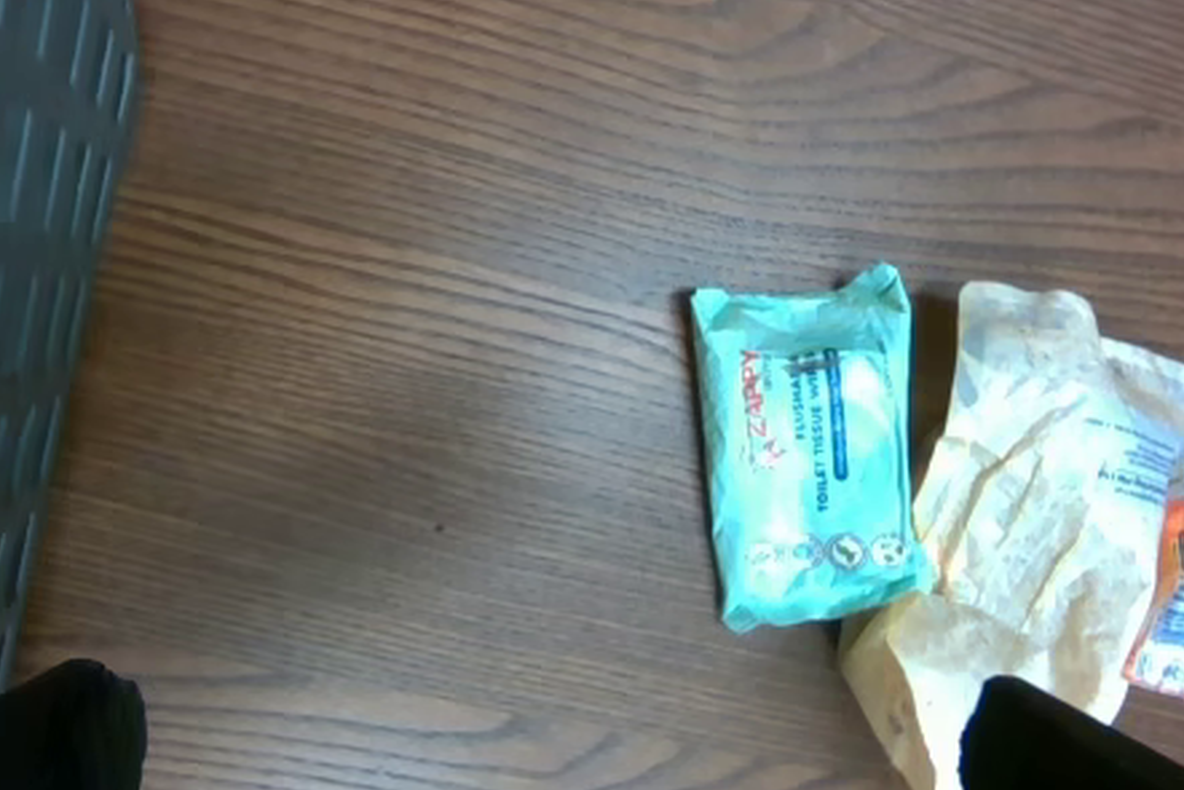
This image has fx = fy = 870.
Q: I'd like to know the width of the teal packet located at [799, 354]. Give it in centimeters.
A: Roughly 7 centimeters.
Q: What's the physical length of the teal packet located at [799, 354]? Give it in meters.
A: Roughly 0.12 meters.
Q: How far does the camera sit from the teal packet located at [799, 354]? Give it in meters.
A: Roughly 0.31 meters.
